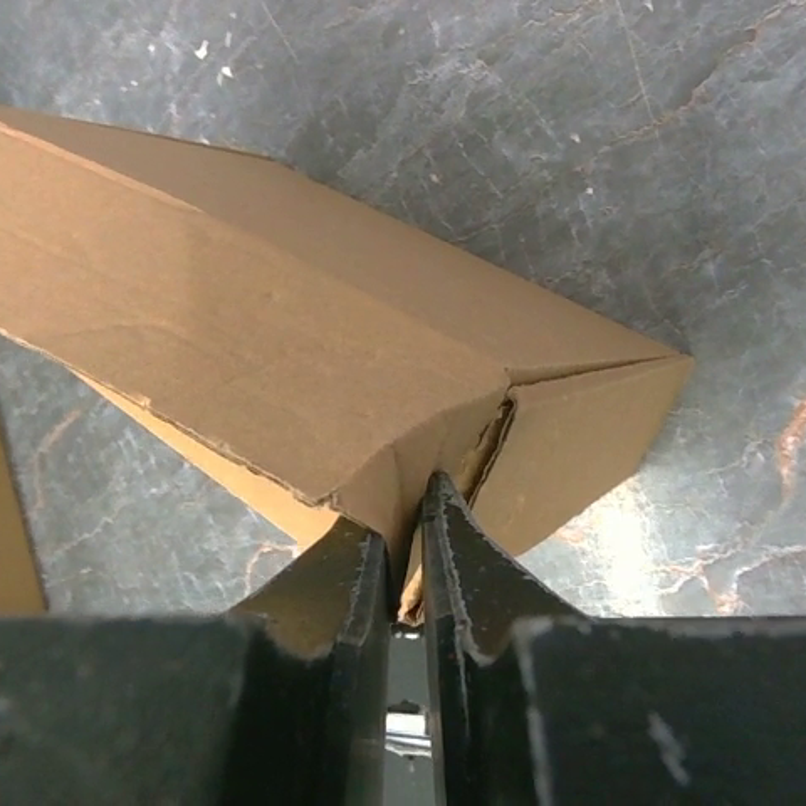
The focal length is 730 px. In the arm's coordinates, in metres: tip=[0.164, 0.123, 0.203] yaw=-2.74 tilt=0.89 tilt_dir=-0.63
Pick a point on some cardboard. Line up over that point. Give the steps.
Cardboard: at (331, 356)
Spot straight below the gripper: (655, 385)
Gap right in the picture ≈ -0.013 m
Gap up in the picture ≈ 0.027 m
Picture right, in the arm's axes = (cos(yaw), sin(yaw)) = (cos(-2.74), sin(-2.74)) = (-0.920, -0.391)
Picture up, in the arm's axes = (-sin(yaw), cos(yaw)) = (0.391, -0.920)
Move = gap right · picture right + gap up · picture up = -0.013 · (-0.920, -0.391) + 0.027 · (0.391, -0.920) = (0.023, -0.020) m
Target = tip + move = (0.164, 0.123) + (0.023, -0.020) = (0.187, 0.103) m
Distance to move = √(0.023² + (-0.020)²) = 0.030 m
Lined up to begin with (within 0.02 m)? 0.030 ≥ 0.02, so no
